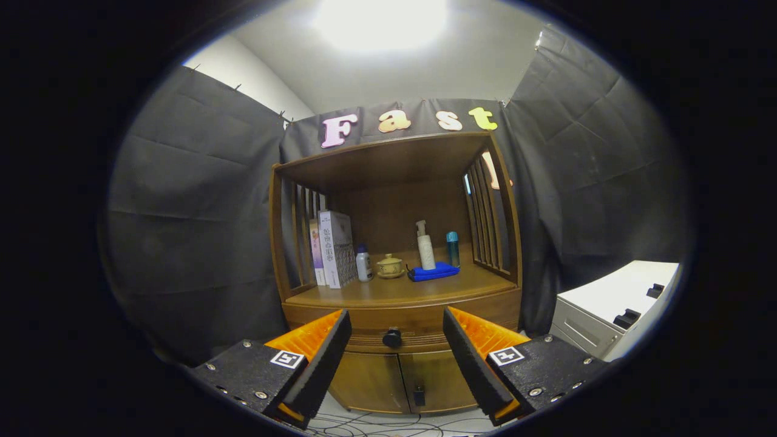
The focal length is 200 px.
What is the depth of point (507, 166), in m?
1.153
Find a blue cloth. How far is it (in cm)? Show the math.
Position in the image: (444, 271)
Edge pixels: (408, 275), (454, 267)
Size in the image = √((454 − 408)² + (275 − 267)²) = 47 px
Real size ≈ 13.6 cm
Distance from the camera = focal length × real size ÷ size in the image = 200 × 13.6 ÷ 47 = 57.9 cm
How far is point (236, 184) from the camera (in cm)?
80.6
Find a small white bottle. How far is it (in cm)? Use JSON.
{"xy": [362, 257], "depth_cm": 59.1}
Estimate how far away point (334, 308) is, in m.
0.372
